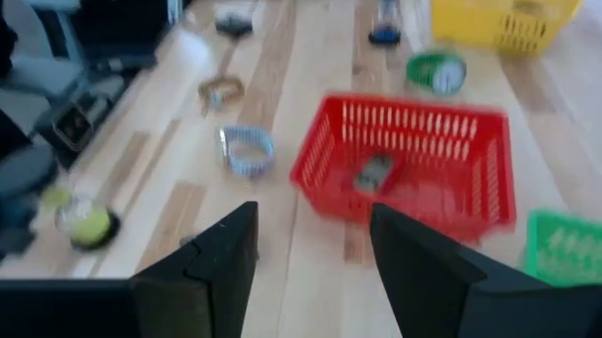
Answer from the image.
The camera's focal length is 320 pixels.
- Is the separation between the red basket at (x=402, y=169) and the tool tip below 0.1 metres?
(A) Yes
(B) No
- (B)
